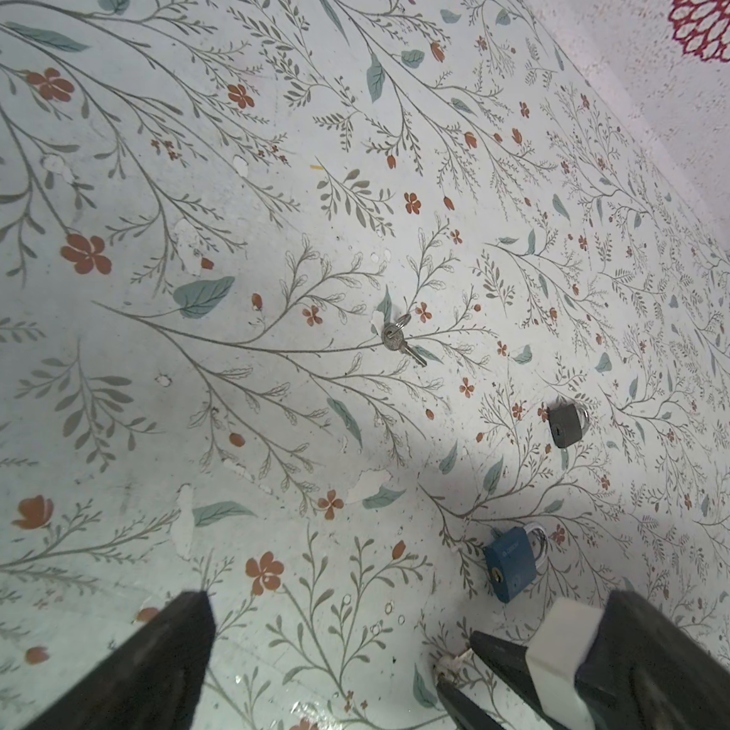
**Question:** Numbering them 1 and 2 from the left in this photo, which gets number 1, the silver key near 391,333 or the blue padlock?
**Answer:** the silver key

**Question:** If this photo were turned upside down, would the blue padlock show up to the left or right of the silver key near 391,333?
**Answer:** left

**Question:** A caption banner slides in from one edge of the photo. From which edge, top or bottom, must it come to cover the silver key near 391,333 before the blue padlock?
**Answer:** top

